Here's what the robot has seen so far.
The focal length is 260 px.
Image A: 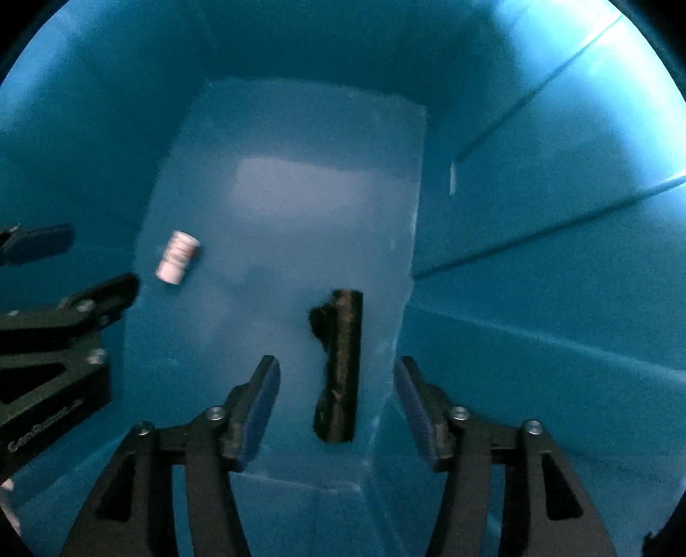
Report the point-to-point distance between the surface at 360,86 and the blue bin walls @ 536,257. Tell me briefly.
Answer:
Roughly 11.1 inches in a straight line.
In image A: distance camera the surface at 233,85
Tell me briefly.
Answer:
Roughly 9.5 inches from the viewpoint.
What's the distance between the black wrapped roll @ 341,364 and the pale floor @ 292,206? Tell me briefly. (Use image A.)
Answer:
Looks like 6.1 inches.
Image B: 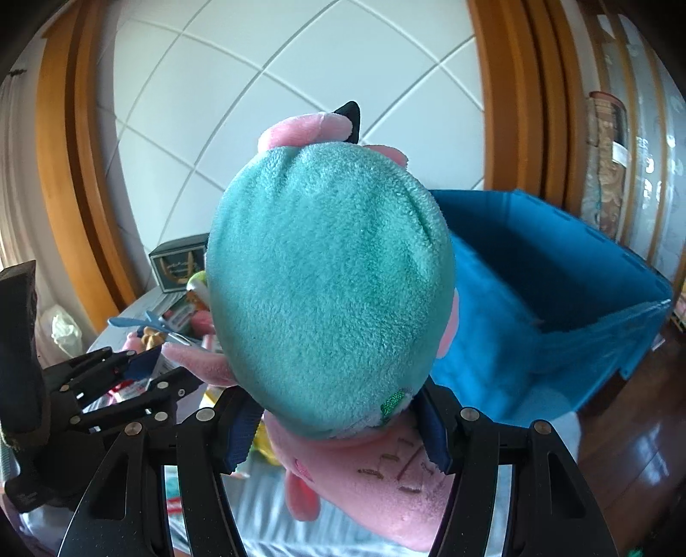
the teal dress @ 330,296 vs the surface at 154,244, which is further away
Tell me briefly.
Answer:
The surface at 154,244, by depth.
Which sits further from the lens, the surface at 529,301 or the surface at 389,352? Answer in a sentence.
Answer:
The farther one is the surface at 529,301.
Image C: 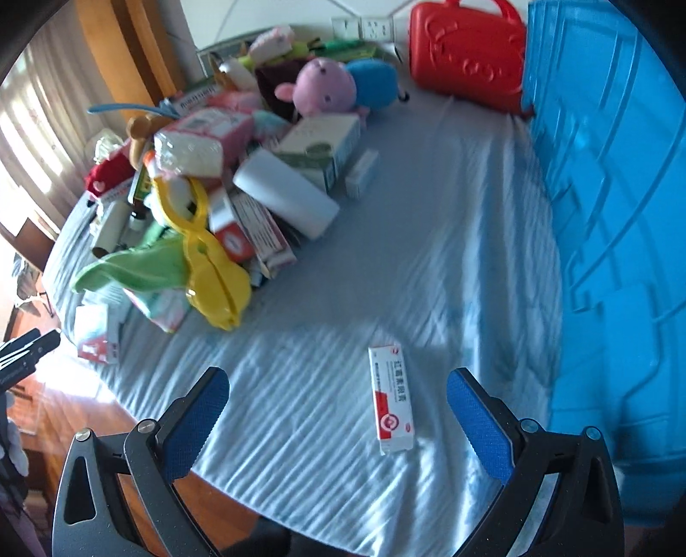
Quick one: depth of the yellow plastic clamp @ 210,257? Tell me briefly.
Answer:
Approximately 8.3 inches.
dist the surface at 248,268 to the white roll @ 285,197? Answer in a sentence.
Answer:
The distance is about 2.9 inches.
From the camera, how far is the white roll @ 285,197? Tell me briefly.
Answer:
Around 8.9 inches.
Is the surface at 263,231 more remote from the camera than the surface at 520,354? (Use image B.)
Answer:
nope
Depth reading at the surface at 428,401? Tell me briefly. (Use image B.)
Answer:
Somewhere near 3.3 inches.
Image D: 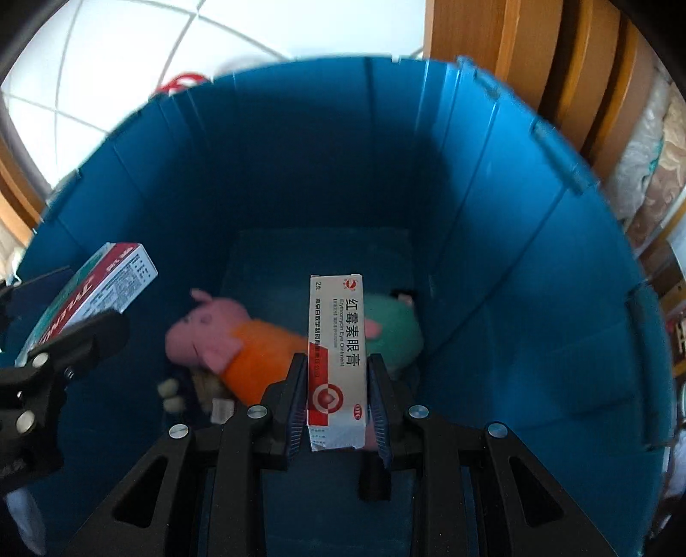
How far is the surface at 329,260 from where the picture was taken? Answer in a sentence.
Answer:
It's roughly 16.2 inches from the lens.
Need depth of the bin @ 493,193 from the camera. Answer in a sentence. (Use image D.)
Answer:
Its depth is about 6.3 inches.
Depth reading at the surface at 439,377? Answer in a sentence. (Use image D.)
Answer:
Its depth is about 9.9 inches.
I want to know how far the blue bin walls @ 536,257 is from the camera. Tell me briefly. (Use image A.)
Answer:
4.0 inches.
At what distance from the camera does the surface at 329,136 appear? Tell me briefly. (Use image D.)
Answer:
11.6 inches from the camera.
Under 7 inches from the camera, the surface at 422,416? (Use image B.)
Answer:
yep
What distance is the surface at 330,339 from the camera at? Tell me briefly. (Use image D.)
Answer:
Around 4.4 inches.
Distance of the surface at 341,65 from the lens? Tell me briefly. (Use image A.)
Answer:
Maybe 8.5 inches.
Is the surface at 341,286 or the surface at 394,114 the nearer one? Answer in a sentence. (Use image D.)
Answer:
The surface at 341,286 is nearer the lens.
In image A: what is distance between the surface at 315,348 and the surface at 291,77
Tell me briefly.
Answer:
Somewhere around 12.5 inches.
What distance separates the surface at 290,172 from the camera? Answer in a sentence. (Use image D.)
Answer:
Its depth is about 13.7 inches.
